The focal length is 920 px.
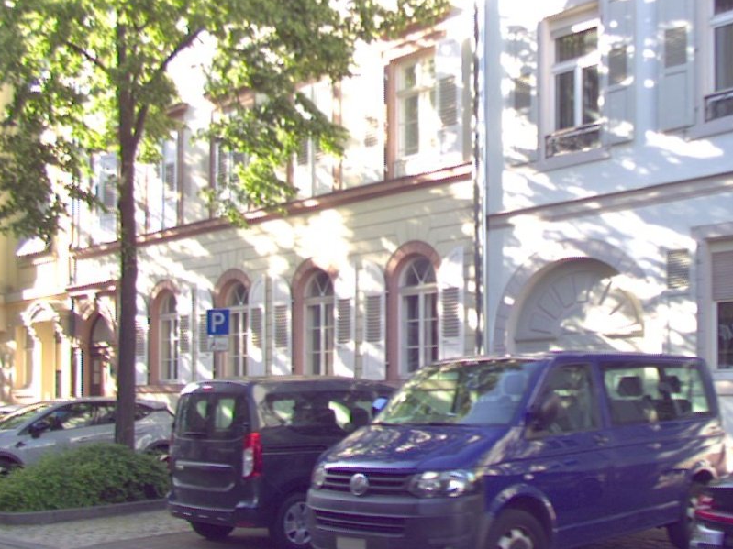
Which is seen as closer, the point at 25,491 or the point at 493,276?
the point at 25,491

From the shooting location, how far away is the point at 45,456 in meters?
12.8

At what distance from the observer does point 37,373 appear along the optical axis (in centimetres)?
2605

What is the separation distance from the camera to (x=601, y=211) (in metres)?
13.5

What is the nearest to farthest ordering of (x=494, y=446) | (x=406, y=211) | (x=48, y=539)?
(x=494, y=446) < (x=48, y=539) < (x=406, y=211)

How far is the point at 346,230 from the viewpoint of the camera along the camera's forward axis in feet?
57.8

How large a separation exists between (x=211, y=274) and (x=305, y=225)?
324 centimetres

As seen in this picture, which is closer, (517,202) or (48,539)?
(48,539)

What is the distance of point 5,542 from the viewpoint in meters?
10.8

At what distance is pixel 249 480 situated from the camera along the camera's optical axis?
354 inches

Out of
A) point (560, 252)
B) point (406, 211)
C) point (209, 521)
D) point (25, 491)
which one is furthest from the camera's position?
point (406, 211)

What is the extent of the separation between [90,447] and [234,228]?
15.0 feet

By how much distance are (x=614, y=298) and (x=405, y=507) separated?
7.97m

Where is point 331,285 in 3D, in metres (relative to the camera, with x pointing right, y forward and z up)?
(-0.65, 17.99, -0.22)

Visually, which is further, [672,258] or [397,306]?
[397,306]

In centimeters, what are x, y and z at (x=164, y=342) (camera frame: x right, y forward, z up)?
(-480, 2242, -162)

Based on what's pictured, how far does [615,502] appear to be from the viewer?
24.5 ft

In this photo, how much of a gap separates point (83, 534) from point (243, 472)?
303 centimetres

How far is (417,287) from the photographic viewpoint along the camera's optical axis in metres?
16.3

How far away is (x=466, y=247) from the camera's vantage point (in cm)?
1537

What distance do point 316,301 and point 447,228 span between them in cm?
372

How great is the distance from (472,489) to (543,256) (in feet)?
26.6

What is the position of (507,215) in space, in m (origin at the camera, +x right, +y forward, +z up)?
(2.28, 14.75, 0.91)
